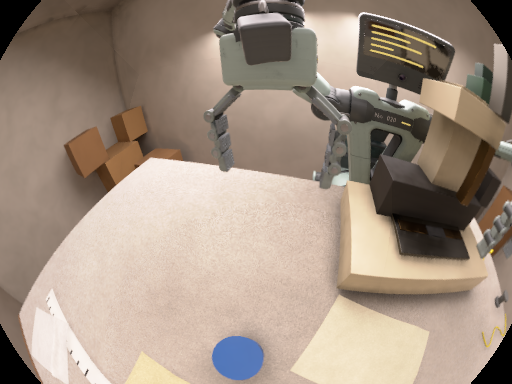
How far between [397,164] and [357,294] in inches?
12.29

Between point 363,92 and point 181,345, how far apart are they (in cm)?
73.2

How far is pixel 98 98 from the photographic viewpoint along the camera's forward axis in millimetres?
1298

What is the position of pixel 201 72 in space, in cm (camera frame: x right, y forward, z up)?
(-47.8, 121.9, 104.8)

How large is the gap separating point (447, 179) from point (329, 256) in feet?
1.174

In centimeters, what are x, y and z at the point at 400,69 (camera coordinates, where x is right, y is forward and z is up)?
(36.5, 24.8, 30.9)

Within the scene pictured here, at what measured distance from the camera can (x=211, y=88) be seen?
130.0cm

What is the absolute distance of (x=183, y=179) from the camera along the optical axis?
62.6cm

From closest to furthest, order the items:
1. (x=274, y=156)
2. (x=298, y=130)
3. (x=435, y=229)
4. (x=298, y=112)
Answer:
(x=435, y=229) → (x=298, y=112) → (x=298, y=130) → (x=274, y=156)

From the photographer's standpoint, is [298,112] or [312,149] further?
[312,149]

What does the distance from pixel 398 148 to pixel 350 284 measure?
45.6 cm

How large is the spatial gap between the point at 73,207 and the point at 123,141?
1084 millimetres

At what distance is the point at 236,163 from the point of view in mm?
1743

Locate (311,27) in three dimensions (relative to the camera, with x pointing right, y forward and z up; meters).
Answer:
(0.377, 0.755, 1.116)

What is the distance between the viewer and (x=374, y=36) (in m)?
0.214

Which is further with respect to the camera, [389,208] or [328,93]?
[328,93]

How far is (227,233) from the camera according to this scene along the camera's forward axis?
0.427m

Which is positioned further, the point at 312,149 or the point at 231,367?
the point at 312,149

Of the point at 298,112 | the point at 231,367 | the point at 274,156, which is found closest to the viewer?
the point at 231,367

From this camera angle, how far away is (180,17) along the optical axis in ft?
2.859

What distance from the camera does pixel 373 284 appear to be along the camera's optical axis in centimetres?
24.6

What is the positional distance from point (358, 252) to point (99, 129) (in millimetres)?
2652

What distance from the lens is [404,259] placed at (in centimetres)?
23.7
